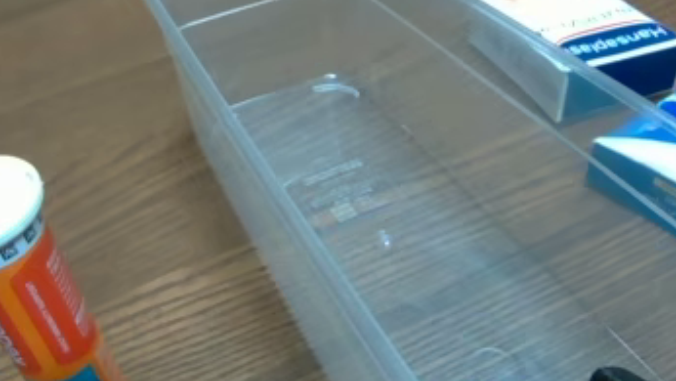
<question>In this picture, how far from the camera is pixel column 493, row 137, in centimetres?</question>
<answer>31.6 centimetres.</answer>
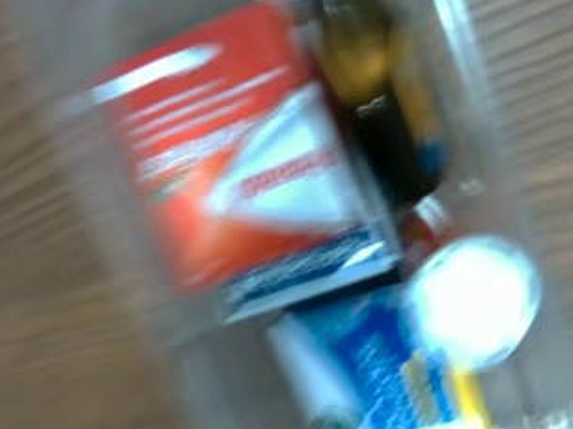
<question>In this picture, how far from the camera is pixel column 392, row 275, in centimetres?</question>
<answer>26.5 centimetres.</answer>
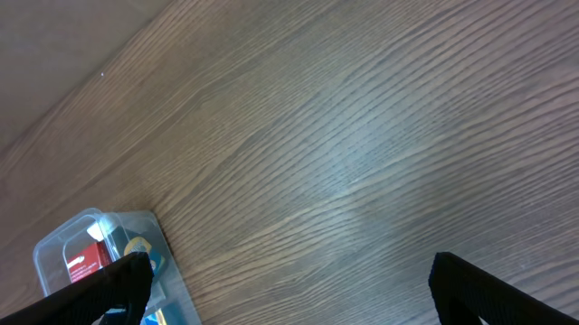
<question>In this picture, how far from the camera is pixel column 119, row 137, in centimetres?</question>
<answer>47.8 centimetres.</answer>
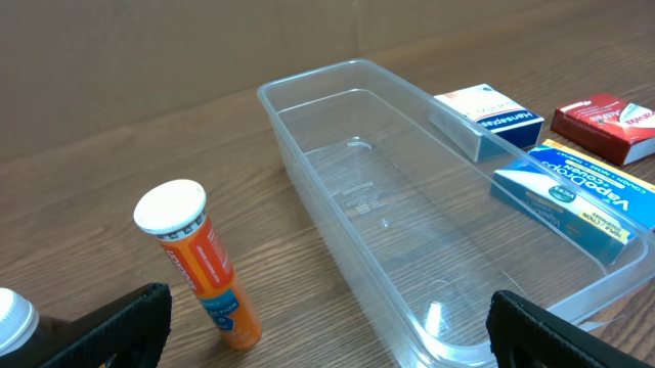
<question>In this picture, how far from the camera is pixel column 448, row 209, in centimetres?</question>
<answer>31.5 centimetres.</answer>
